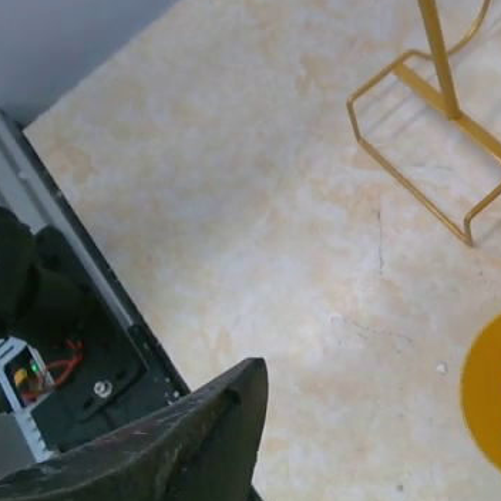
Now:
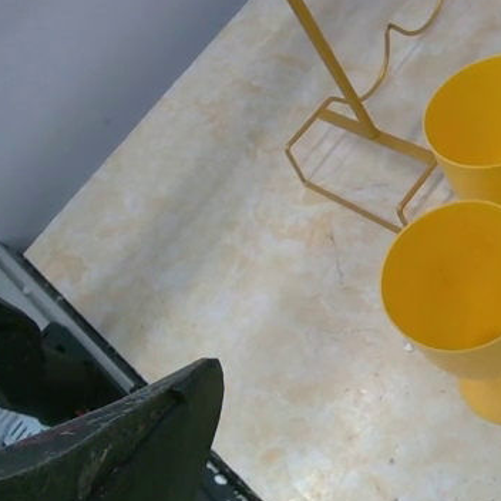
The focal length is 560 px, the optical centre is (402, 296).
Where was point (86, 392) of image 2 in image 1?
[80, 321]
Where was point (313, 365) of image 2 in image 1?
[334, 358]
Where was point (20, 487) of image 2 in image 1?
on the gripper
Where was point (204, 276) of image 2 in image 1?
[227, 219]
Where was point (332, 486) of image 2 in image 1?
[332, 496]
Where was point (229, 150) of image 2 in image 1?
[278, 71]
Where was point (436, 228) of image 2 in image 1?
out of view
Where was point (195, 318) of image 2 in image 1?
[211, 265]
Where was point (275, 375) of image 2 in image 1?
[290, 357]
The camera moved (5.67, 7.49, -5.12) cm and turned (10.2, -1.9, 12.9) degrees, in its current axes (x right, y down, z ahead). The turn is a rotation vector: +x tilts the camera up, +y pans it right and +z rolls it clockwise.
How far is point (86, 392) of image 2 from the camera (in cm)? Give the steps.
Same point in image 1: (80, 321)
Lens distortion: small
Corrected for the turn = (80, 321) rotated by (-10.2, 1.9, -12.9) degrees = (118, 492)
Shift in y = 492 - 392 = 100 px
Pixels from centre = 492 - 296 = 196 px
Depth = (focal length * move down - pixels from centre * move ahead) / shift = (560 * 7.49 - 196 * (-5.12)) / 100 = (4194.4 - (-1003.52)) / 100 = 5197.92 / 100 = 52.0 cm
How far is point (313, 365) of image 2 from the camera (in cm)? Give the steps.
Same point in image 1: (334, 358)
Lens distortion: small
Corrected for the turn = (334, 358) rotated by (-10.2, 1.9, -12.9) degrees = (378, 473)
Shift in y = 473 - 365 = 108 px
Pixels from centre = 473 - 296 = 177 px
Depth = (focal length * move down - pixels from centre * move ahead) / shift = (560 * 7.49 - 177 * (-5.12)) / 108 = (4194.4 - (-906.24)) / 108 = 5100.64 / 108 = 47.2 cm
